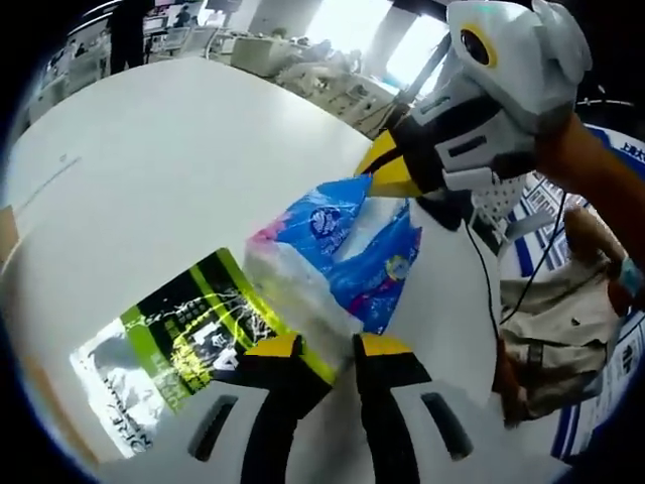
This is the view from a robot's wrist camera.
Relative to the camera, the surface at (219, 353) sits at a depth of 10 cm.
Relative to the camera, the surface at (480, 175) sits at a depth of 10 cm.
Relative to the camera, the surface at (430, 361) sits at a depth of 15 cm.
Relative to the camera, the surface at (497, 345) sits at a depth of 20 cm.
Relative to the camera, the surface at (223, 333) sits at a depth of 11 cm.
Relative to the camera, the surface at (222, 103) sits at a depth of 27 cm.
